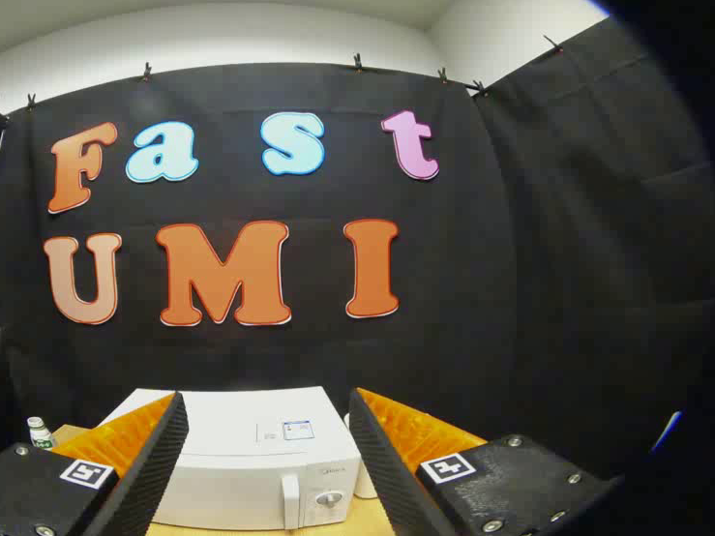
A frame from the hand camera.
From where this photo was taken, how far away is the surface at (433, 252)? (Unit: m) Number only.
0.909
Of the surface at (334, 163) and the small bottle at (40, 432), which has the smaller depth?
small bottle at (40, 432)
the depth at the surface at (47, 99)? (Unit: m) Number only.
0.566
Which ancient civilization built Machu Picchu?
The Inca
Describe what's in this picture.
A two-fingered gripper with orange and black fingers faces a white microwave on a light wooden surface, with colourful letters spelling "Fast UMI" on a black curtain behind it.
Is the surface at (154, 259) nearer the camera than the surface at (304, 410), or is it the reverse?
surface at (304, 410)
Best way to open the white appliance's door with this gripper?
Grip the vertical handle and pull gently
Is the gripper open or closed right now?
It's open, with a wide gap between the fingers.
